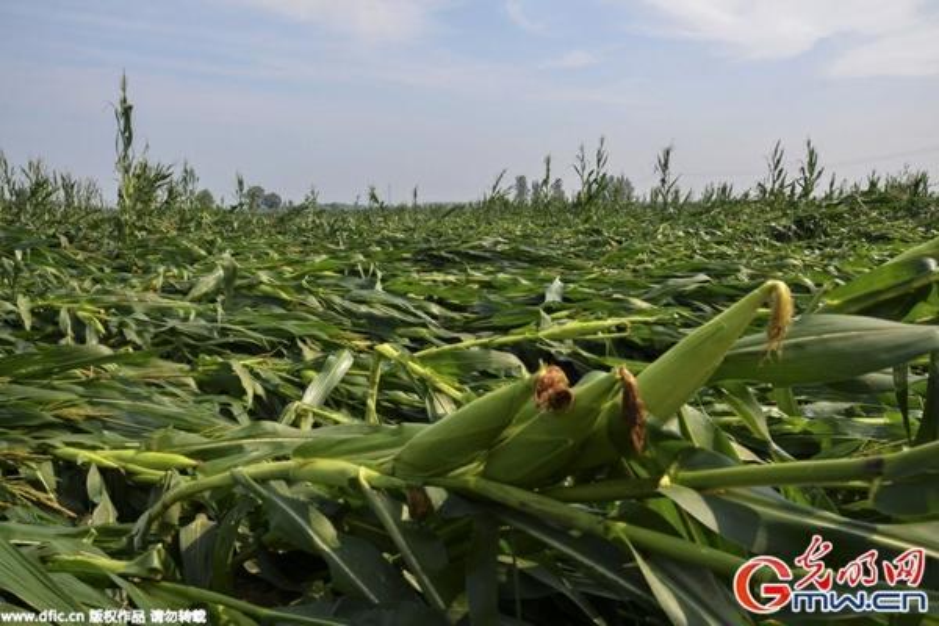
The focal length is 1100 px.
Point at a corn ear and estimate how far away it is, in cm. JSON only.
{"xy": [711, 349], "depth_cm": 102.2}
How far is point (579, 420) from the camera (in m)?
1.055
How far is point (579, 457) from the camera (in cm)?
110.1
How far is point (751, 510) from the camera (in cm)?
107.2
